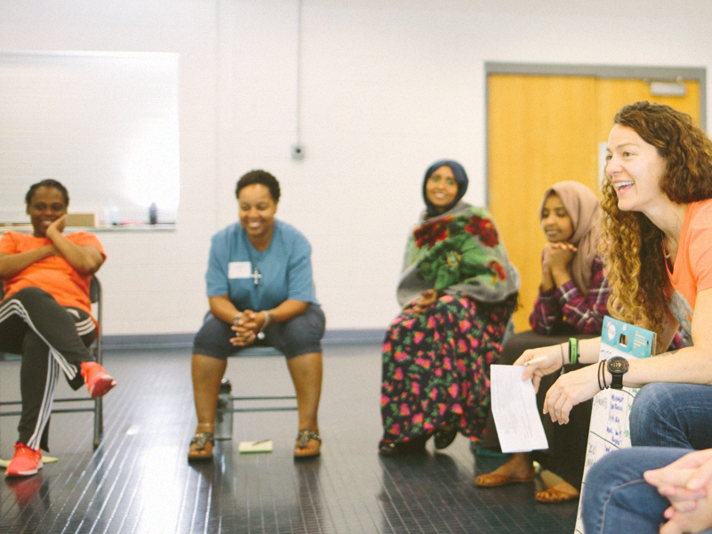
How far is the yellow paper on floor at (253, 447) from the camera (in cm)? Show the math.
Edges: (238, 447), (273, 445)
True span ~ 14.0 cm
Span in the image = sqrt((273 - 238)**2 + (447 - 445)**2) = 35 px
Focal length ~ 750 px
Distance = focal length * true span / span in the image = 750 * 14.0 / 35 = 300.0 cm
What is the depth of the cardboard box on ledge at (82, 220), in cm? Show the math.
Edges: (65, 220), (96, 220)
True span ~ 22.3 cm
Span in the image = 96 - 65 = 31 px
Distance = focal length * true span / span in the image = 750 * 22.3 / 31 = 539.5 cm
